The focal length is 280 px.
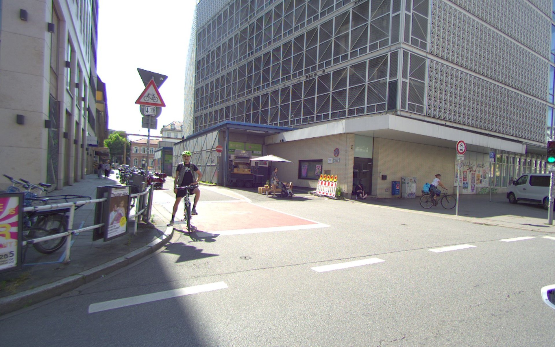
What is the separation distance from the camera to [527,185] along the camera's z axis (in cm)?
1692

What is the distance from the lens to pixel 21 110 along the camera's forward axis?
9.45 metres

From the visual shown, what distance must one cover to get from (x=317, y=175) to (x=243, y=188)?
5.34m

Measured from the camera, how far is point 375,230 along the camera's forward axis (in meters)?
7.84

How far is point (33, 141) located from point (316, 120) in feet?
60.7

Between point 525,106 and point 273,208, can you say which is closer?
point 273,208

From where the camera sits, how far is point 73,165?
20.3 metres

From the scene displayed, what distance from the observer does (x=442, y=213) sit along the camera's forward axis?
12.3 metres

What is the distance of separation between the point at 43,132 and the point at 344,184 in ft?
48.3

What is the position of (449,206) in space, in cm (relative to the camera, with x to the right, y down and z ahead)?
(868, 153, 1452)

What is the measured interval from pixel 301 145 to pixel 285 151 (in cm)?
244

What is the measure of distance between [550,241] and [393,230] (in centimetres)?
376

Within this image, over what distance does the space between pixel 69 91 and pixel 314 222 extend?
670 inches

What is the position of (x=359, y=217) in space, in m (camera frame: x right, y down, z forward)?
(2.79, 1.42, 9.93)

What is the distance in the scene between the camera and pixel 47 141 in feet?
39.6

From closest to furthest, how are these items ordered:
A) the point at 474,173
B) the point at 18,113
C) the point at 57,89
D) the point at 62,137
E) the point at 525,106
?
the point at 18,113
the point at 57,89
the point at 62,137
the point at 474,173
the point at 525,106

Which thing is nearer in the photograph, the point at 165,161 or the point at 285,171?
the point at 285,171

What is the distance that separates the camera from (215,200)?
13197 millimetres

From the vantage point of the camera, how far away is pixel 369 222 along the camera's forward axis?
9030mm

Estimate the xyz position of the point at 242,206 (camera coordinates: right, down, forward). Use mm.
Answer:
(-1523, 1257, 11851)

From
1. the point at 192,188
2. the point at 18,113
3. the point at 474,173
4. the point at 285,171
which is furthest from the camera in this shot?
the point at 474,173

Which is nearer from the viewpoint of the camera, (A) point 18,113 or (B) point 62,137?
(A) point 18,113

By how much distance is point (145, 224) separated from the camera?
7344 millimetres
